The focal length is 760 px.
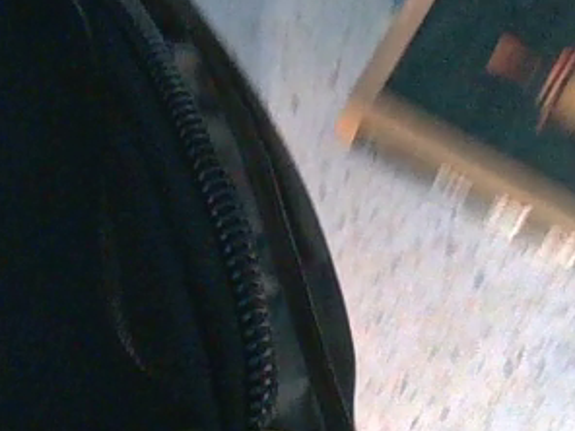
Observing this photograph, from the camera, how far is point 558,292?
1.061 feet

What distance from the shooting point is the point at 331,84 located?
11.75 inches

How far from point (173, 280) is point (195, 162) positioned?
0.02 meters

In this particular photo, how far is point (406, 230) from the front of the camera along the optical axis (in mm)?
300

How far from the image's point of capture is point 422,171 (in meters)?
0.17

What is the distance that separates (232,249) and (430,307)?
8.39 inches

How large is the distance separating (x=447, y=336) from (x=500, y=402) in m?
0.03

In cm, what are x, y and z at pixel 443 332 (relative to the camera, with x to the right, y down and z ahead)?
(6.0, 4.5, 29.8)

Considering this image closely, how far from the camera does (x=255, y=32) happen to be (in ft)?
0.95

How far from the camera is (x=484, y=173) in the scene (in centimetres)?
17.0

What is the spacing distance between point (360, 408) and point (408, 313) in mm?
41

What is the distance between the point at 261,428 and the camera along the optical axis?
0.09 meters

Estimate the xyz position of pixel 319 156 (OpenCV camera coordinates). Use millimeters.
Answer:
(12, -23, 291)

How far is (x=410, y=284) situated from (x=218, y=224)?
0.683 feet

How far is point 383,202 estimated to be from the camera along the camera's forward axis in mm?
298

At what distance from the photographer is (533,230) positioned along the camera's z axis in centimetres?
17.0

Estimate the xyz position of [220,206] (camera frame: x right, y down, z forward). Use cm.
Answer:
(-0.9, -0.1, 9.8)
